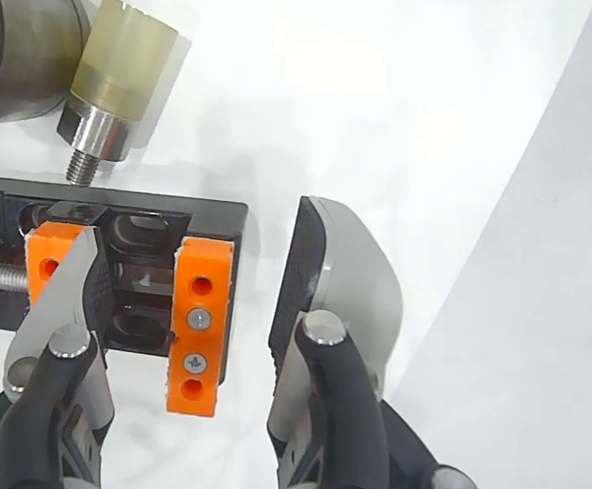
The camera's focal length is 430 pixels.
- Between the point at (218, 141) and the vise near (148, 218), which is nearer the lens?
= vise near (148, 218)
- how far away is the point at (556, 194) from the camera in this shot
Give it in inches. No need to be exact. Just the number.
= 33
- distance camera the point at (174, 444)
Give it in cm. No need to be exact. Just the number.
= 20
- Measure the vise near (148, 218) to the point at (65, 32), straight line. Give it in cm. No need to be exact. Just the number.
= 6
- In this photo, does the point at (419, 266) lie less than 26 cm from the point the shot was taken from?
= yes
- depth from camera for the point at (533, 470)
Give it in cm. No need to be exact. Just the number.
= 101
